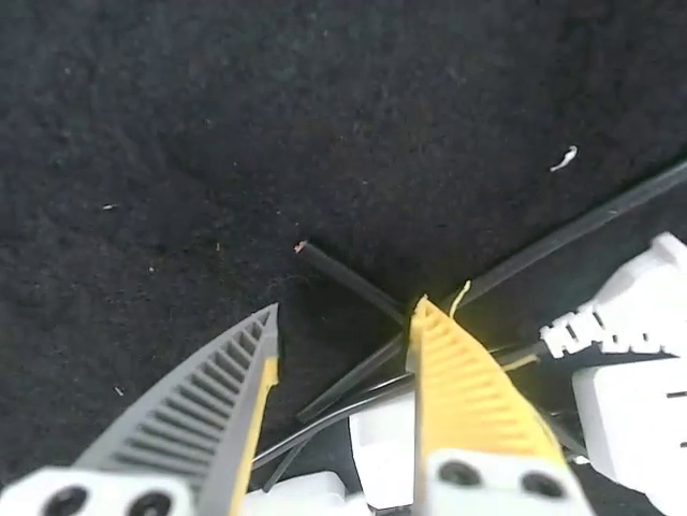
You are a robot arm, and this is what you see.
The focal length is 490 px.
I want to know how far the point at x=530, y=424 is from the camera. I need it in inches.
3.3
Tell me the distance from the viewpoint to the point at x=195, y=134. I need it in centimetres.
10.7
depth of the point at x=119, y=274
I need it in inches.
5.0
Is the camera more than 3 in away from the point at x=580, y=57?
yes
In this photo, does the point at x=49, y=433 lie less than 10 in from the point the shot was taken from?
yes
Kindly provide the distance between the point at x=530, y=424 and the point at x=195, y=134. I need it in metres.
0.087
